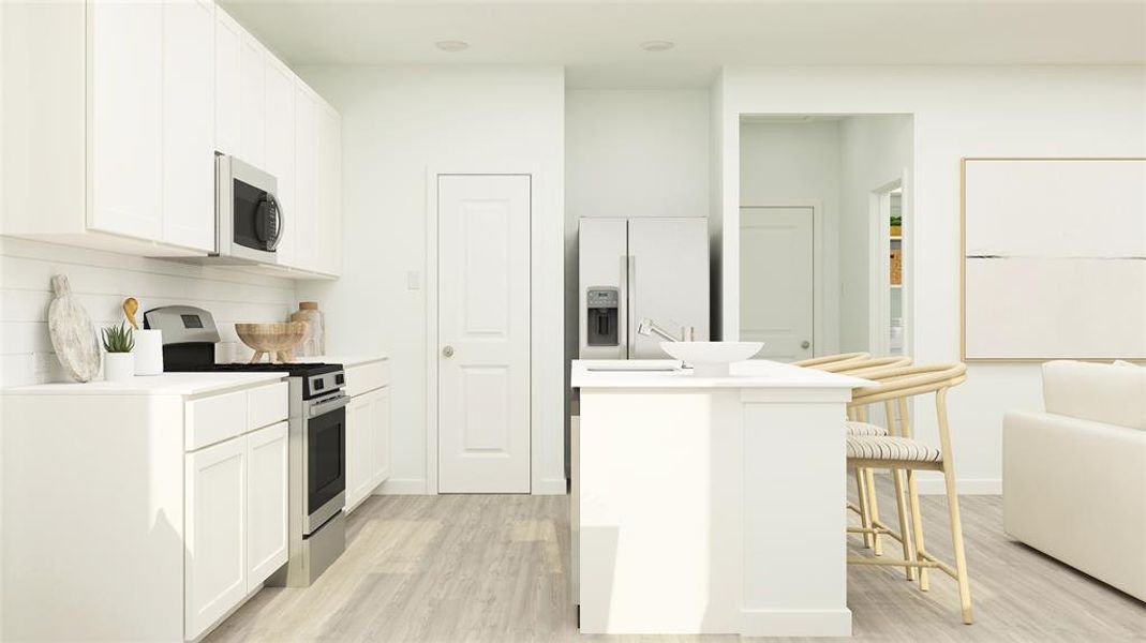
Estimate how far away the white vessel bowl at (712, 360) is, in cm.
287.5
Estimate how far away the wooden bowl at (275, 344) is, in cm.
374.0
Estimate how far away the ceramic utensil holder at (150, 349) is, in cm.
302.3
